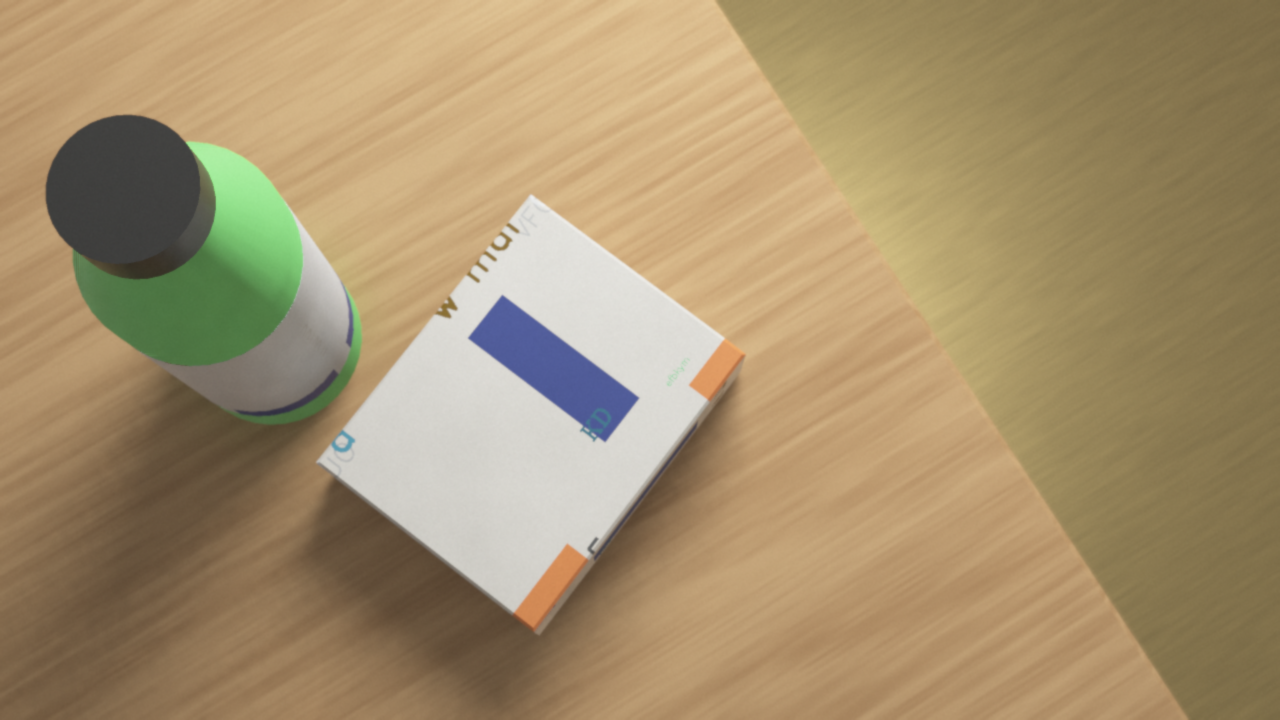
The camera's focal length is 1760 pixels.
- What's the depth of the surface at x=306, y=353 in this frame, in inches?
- 16.9 in
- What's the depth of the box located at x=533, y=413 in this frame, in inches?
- 17.9 in
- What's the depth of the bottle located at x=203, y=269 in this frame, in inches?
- 14.2 in
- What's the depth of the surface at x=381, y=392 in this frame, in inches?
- 17.9 in
